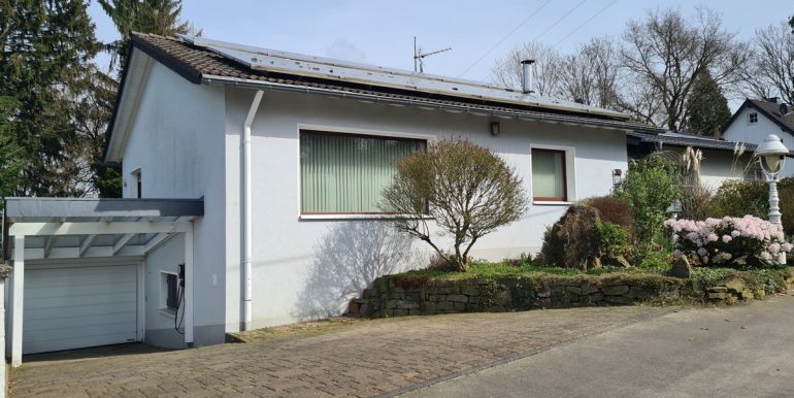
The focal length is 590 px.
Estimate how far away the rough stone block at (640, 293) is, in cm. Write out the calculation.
Edge pixels: (628, 292), (650, 296)
Real size ~ 31.0 cm
Size in the image = sqrt((650 - 628)**2 + (296 - 292)**2) = 22 px
Depth = focal length * real size / size in the image = 590 * 31.0 / 22 = 831.4 cm
